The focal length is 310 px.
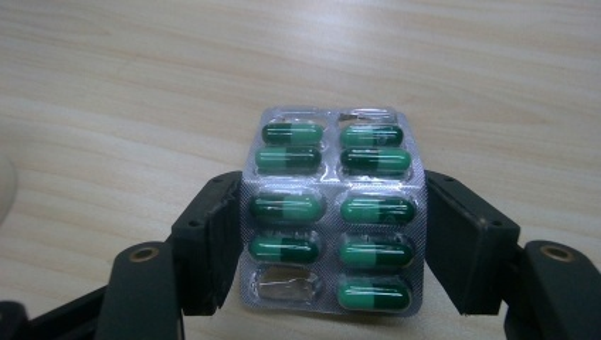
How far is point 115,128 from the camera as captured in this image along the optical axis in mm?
141

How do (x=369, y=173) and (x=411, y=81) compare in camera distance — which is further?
(x=411, y=81)

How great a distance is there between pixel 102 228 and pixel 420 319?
12.5 centimetres

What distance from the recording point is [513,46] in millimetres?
161

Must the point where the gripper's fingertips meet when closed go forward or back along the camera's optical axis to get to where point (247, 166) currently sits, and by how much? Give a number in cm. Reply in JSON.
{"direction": "back", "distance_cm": 1.9}

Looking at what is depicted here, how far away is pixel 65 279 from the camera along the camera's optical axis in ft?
0.37

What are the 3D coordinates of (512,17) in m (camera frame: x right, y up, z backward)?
(0.119, 0.086, -0.170)

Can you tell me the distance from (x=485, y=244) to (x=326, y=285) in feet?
0.14

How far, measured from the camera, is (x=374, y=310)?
0.273 feet

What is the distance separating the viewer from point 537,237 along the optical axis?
0.393 ft

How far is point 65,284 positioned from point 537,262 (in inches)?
5.75

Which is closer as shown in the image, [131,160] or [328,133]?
[328,133]

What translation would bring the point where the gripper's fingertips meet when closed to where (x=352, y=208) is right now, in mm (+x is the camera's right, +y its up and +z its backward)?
(5, -2, 28)

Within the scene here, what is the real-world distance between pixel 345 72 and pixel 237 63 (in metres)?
0.06

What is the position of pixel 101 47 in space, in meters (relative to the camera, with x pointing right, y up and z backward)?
(-0.105, 0.066, -0.162)

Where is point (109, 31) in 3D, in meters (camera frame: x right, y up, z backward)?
(-0.104, 0.076, -0.167)

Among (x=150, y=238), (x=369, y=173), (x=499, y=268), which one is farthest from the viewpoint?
(x=150, y=238)

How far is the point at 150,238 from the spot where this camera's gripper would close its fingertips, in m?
0.07

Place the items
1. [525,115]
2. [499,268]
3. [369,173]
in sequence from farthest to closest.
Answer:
[525,115]
[369,173]
[499,268]

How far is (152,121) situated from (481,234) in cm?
13.7

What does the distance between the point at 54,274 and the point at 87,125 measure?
0.07 meters

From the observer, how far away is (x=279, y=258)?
0.278 feet

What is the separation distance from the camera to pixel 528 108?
145 mm

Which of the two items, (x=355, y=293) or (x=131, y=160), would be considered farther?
(x=131, y=160)

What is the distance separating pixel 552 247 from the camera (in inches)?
2.53

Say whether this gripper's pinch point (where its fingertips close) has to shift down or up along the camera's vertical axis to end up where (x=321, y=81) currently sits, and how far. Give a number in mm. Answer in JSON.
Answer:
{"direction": "up", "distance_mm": 53}

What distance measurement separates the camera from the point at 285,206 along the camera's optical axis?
0.09m
